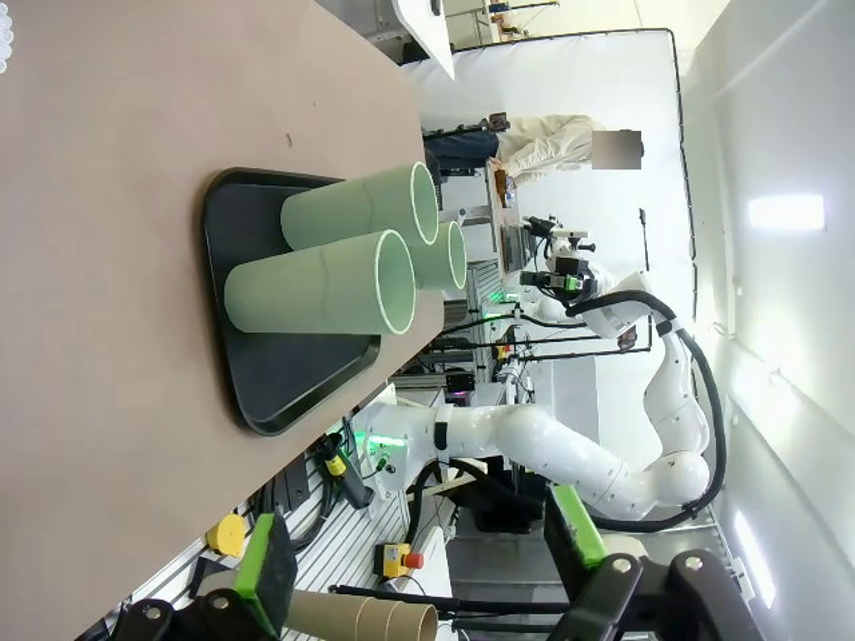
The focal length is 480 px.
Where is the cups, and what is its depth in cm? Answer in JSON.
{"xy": [321, 287], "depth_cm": 36.9}
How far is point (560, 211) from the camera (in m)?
3.322
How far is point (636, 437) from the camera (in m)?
3.570
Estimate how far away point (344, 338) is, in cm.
61.7
